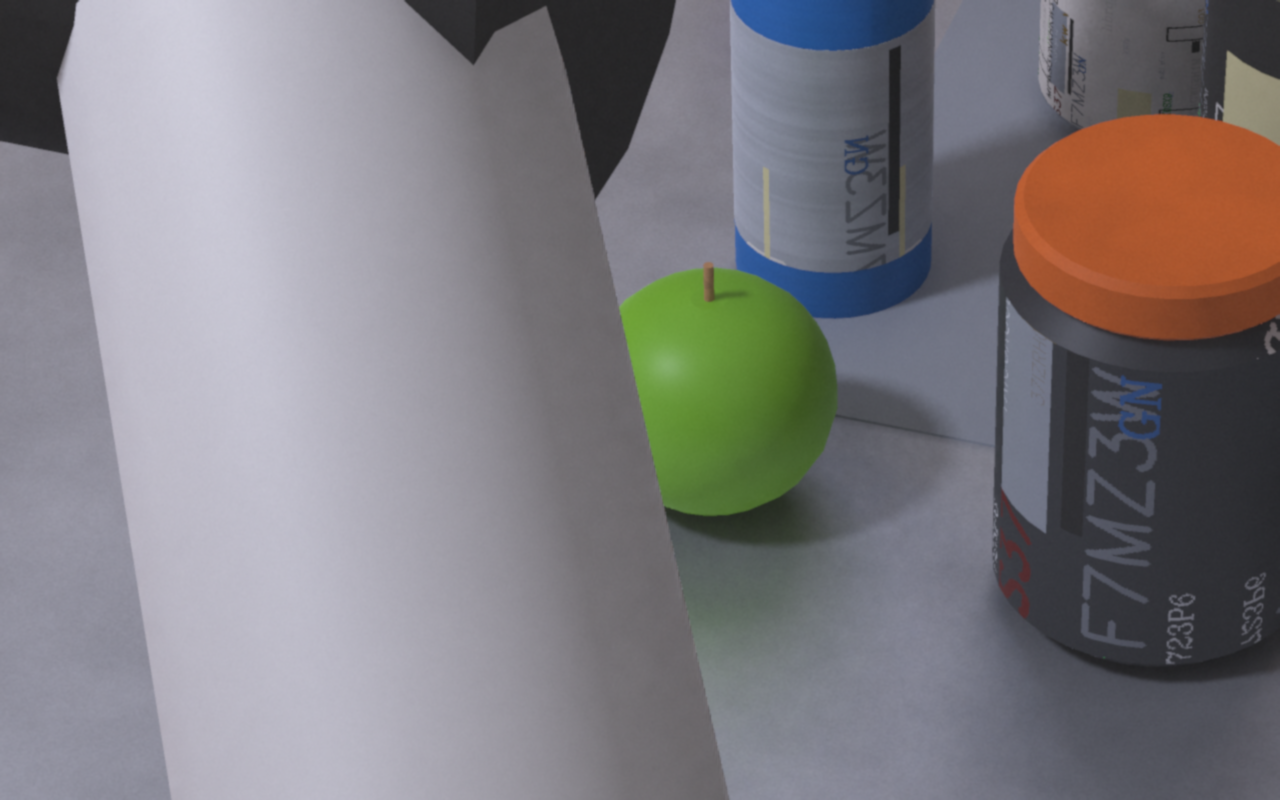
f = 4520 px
Range to the jar at (1142,392)?
Options: 228.2 centimetres | 100.4 centimetres | 151.4 centimetres
100.4 centimetres
Based on this photo, what's the distance between the jar at (1142,392) and the spot at (708,417)?
Options: 6.7 centimetres | 11.8 centimetres | 21.0 centimetres | 3.7 centimetres
11.8 centimetres
how far between the spot at (1002,221) and the spot at (1226,343)
Options: 12.2 centimetres | 20.7 centimetres
20.7 centimetres
So how far away from us is the spot at (143,508) in this picture?
Options: 83.1 centimetres | 57.2 centimetres
57.2 centimetres
What is the true 3D distance from the spot at (971,303) to the spot at (720,0)?
Options: 16.0 centimetres | 29.0 centimetres
16.0 centimetres
Could you estimate how far the spot at (1002,221) is from the camera?
Options: 120.2 centimetres | 58.0 centimetres | 515.1 centimetres | 248.8 centimetres
120.2 centimetres
Find the distance between the spot at (1139,206) and the camera.
Options: 166.3 centimetres | 101.4 centimetres | 272.7 centimetres | 447.1 centimetres
101.4 centimetres
